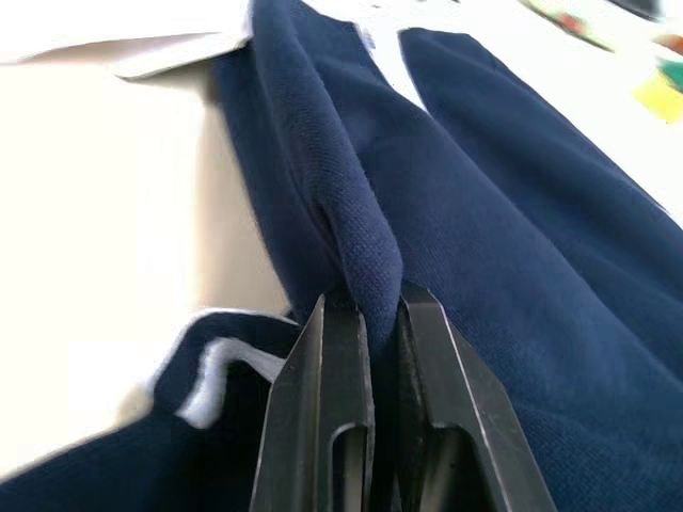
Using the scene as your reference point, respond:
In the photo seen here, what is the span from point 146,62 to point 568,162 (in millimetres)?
191

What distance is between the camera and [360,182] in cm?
9.4

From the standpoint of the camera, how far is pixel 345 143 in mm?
103

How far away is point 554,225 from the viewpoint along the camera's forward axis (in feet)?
0.570

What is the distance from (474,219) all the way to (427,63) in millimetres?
143

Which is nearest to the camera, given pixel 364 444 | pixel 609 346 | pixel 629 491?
pixel 364 444

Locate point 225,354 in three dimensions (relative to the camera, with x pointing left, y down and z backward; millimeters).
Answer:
(24, 22, -93)

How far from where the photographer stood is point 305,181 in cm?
9.7

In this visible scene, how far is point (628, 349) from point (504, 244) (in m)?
0.046

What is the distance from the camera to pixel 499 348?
0.342ft

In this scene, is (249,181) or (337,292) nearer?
(337,292)

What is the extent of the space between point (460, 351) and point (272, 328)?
0.155 feet

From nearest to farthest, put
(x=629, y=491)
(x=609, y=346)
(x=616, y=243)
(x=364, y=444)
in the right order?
(x=364, y=444)
(x=629, y=491)
(x=609, y=346)
(x=616, y=243)

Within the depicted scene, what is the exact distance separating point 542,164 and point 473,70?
7.5 cm

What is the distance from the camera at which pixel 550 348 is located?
108 mm

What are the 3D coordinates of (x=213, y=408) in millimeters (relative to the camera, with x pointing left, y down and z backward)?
(25, 32, -87)

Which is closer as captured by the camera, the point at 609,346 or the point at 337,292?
the point at 337,292

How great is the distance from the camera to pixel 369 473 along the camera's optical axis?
60 millimetres

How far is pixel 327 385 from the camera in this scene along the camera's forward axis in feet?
0.204

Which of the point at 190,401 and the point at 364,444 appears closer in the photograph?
the point at 364,444

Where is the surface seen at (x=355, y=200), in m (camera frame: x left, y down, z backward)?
(-0.004, -0.012, -0.089)

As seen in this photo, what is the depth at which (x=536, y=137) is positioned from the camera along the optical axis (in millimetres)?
198
